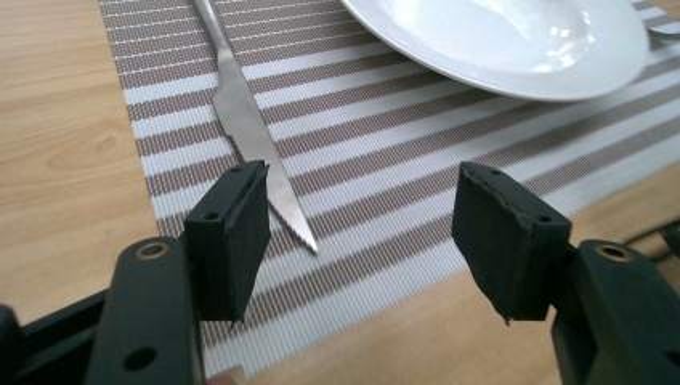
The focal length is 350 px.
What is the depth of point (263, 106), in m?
0.185
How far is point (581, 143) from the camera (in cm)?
20.8
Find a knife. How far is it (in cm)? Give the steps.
Location: (247, 137)
Opposite edges: (229, 139), (264, 123)
Size in the image = √((264 − 229)² + (139 − 123)²) = 38 px
Actual size ≈ 1.9 cm
Depth = focal length × actual size / size in the image = 350 × 1.9 / 38 = 17.5 cm
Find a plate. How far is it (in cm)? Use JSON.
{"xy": [514, 40], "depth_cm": 24.1}
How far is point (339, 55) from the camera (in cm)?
21.5
